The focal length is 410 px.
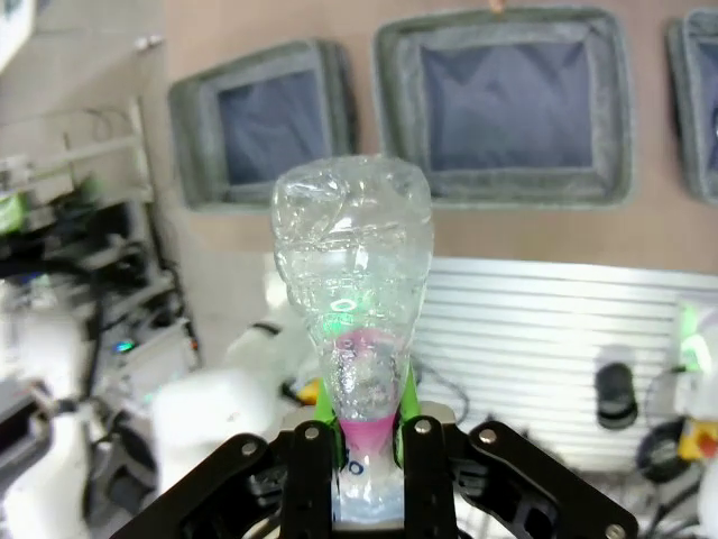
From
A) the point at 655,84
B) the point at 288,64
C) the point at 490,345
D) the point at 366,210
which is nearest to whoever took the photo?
the point at 366,210

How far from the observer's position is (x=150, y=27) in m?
1.701

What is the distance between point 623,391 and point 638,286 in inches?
7.29

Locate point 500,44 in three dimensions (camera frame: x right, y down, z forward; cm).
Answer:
(17.4, -28.1, 41.9)

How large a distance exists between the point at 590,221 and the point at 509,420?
47.9 centimetres

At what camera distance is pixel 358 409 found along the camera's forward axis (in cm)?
11.1

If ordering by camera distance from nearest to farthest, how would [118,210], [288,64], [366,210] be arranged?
[366,210], [288,64], [118,210]

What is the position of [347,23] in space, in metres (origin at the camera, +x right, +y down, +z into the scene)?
(-0.013, -0.350, 0.491)

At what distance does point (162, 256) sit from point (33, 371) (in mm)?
1980

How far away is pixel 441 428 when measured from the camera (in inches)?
4.03

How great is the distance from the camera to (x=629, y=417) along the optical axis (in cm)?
58.3

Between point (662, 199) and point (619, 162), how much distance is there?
93 millimetres

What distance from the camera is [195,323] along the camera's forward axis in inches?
91.38

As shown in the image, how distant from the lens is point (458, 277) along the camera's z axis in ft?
2.341

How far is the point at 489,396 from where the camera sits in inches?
30.22

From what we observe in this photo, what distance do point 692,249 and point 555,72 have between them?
28.6 centimetres

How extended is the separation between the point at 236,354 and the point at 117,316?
1.668 metres

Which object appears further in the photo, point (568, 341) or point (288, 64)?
point (568, 341)

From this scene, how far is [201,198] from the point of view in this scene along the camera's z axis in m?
0.645

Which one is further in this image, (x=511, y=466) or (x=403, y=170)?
(x=403, y=170)

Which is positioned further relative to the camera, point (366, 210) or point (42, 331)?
point (42, 331)

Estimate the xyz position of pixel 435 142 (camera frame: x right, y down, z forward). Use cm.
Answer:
(10.2, -17.4, 50.2)

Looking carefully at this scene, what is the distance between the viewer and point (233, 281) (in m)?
2.044
